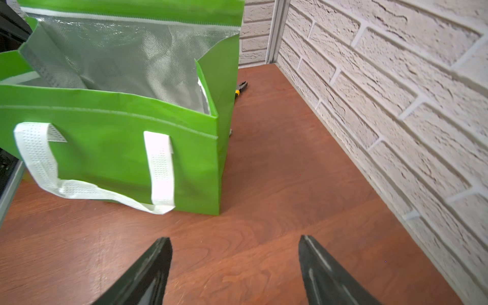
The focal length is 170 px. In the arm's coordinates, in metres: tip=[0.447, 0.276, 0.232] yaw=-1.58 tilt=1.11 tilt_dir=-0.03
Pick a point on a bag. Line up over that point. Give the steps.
Bag: at (111, 147)
Where the gripper would land: (229, 273)
Offset right in the picture ≈ -0.150 m
Offset up in the picture ≈ 0.110 m
Picture right, in the arm's axes = (cos(yaw), sin(yaw)) = (cos(-1.58), sin(-1.58)) = (-0.009, -1.000)
Picture up, in the arm's axes = (-sin(yaw), cos(yaw)) = (1.000, -0.009)
Move = offset right × picture right + offset up × picture up = -0.150 × (-0.009, -1.000) + 0.110 × (1.000, -0.009) = (0.111, 0.149) m
New position = tip + move = (0.447, 0.276) + (0.111, 0.149) = (0.558, 0.425) m
Distance to move = √(0.111² + 0.149²) = 0.186 m
Lined up before moving (within 0.02 m)? 0.186 ≥ 0.02, so no
